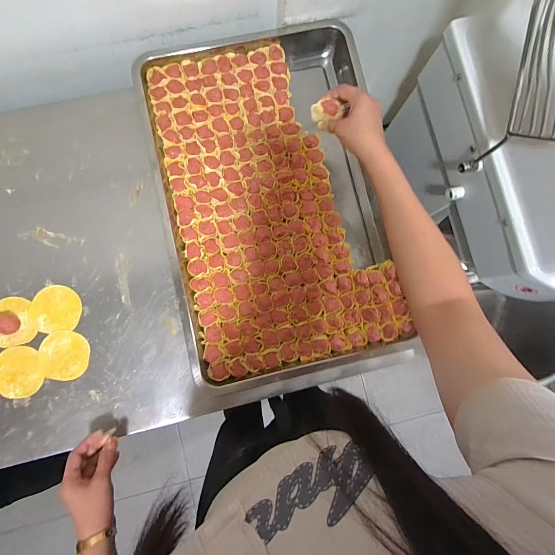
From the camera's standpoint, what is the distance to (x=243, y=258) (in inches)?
20.47

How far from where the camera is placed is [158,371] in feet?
1.718

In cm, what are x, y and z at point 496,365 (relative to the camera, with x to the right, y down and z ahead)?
(18.5, 7.4, 26.3)

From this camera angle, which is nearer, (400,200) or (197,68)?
(400,200)

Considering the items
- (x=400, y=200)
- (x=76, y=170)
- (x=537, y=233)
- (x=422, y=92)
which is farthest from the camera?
(x=422, y=92)

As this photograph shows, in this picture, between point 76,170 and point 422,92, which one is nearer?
point 76,170

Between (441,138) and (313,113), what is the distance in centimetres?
30.6

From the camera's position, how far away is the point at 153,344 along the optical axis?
527 mm

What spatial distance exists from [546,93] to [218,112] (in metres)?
0.465

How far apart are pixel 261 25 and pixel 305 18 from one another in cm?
8.0

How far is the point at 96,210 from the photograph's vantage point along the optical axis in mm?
540

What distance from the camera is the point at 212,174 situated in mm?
529

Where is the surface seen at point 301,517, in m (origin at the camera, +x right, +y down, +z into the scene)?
(0.016, 0.163, 0.211)

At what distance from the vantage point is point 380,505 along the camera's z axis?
201 millimetres

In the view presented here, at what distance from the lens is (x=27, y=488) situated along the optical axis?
81.4cm

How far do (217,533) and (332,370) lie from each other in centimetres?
33.8

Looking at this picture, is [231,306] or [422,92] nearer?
[231,306]

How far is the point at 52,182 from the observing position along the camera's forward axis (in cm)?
53.8

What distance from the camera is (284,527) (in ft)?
0.691

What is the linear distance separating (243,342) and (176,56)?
1.684ft

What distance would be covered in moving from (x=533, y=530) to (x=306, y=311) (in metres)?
0.374

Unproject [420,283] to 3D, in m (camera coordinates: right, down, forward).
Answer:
(0.172, 0.007, 0.372)

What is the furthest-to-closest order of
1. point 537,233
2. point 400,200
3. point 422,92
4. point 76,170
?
point 422,92
point 76,170
point 537,233
point 400,200
